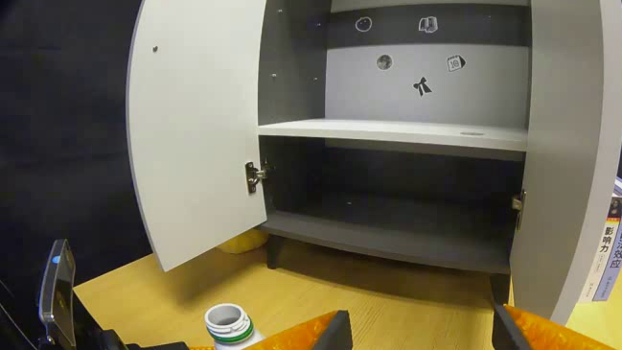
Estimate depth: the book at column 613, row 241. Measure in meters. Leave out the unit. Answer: 0.308
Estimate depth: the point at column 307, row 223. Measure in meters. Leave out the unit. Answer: 0.638
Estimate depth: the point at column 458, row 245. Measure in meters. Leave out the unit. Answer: 0.493
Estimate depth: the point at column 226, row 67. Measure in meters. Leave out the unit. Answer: 0.483
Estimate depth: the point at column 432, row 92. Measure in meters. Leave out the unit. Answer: 0.615
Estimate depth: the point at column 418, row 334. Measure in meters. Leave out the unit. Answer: 0.441
